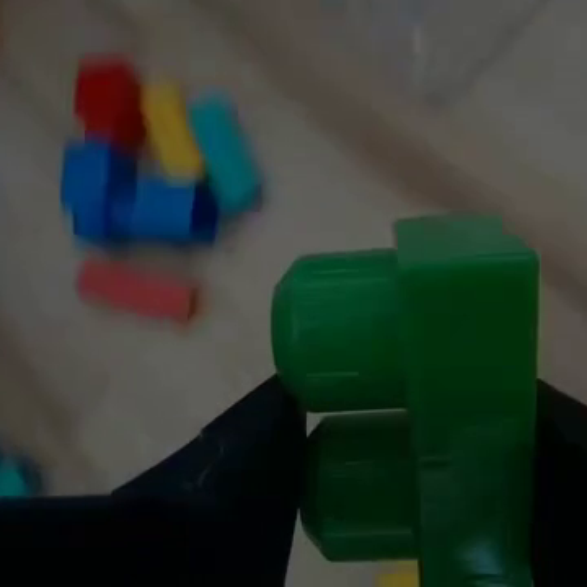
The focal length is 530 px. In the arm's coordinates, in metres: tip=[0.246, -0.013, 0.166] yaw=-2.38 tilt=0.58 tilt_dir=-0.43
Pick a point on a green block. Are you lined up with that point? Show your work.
Green block: at (452, 392)
Going straight down, the gripper lands at: (401, 385)
Offset right in the picture ≈ 0.012 m
Offset up in the picture ≈ 0.000 m
Picture right, in the arm's axes = (cos(yaw), sin(yaw)) = (cos(-2.38), sin(-2.38)) = (-0.724, -0.690)
Picture up, in the arm's axes = (-sin(yaw), cos(yaw)) = (0.690, -0.724)
Move = offset right * picture right + offset up * picture up = 0.012 * (-0.724, -0.690) + 0.000 * (0.690, -0.724) = (-0.009, -0.008) m
Goal = tip + move = (0.246, -0.013) + (-0.009, -0.008) = (0.237, -0.021) m
Length of the move = sqrt((-0.009)^2 + (-0.008)^2) = 0.012 m
Lined up (within 0.02 m)? 0.012 < 0.02, so yes
